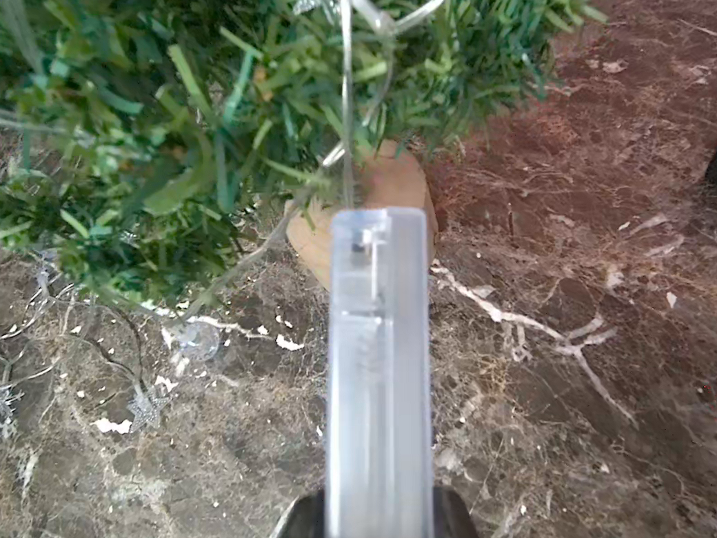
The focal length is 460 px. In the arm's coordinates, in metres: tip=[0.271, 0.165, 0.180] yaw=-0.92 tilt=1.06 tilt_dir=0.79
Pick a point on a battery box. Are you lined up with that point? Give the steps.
Battery box: pixel (378, 375)
Going straight down, the gripper lands at: (373, 520)
Error right in the picture ≈ 0.007 m
Error up in the picture ≈ 0.020 m
Picture right, in the arm's axes = (cos(yaw), sin(yaw)) = (cos(-0.92), sin(-0.92)) = (0.606, -0.796)
Picture up, in the arm's axes = (-sin(yaw), cos(yaw)) = (0.796, 0.606)
Move = error right · picture right + error up · picture up = 0.007 · (0.606, -0.796) + 0.020 · (0.796, 0.606) = (0.020, 0.007) m
Target = tip + move = (0.271, 0.165) + (0.020, 0.007) = (0.291, 0.172) m
Length of the move = √(0.020² + 0.007²) = 0.021 m
Lined up (within 0.02 m)? 0.021 ≥ 0.02, so no
